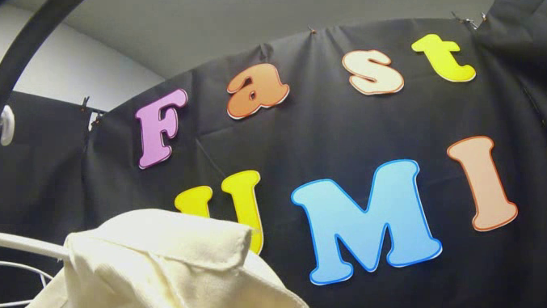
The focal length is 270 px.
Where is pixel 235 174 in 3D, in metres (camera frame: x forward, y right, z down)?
(0.739, -0.110, 0.064)

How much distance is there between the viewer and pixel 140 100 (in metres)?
1.009

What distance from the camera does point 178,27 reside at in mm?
2037

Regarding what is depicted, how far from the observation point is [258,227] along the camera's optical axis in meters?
0.660

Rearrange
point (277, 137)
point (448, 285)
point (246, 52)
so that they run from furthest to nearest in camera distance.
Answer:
point (246, 52)
point (277, 137)
point (448, 285)

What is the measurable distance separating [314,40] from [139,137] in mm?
773

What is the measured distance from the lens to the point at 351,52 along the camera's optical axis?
808mm

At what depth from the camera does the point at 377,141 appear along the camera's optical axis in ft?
2.168

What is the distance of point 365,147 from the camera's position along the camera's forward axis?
663 millimetres

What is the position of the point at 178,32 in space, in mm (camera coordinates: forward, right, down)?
(2096, -888, -1368)

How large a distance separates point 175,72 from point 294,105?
2.359 meters

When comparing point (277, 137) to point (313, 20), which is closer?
point (277, 137)

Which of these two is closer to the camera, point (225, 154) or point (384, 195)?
point (384, 195)

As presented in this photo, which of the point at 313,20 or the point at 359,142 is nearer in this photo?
the point at 359,142

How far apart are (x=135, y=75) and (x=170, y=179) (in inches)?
89.36

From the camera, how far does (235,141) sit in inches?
30.92

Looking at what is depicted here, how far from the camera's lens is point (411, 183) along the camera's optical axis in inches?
23.12

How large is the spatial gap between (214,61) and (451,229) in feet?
3.400

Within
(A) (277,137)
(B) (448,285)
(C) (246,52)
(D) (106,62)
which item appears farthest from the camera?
(D) (106,62)

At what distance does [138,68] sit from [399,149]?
2.764m

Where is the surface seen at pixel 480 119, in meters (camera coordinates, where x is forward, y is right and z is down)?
(0.602, 0.621, -0.169)

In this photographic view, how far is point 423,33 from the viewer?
0.772m

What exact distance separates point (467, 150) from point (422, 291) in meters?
0.458
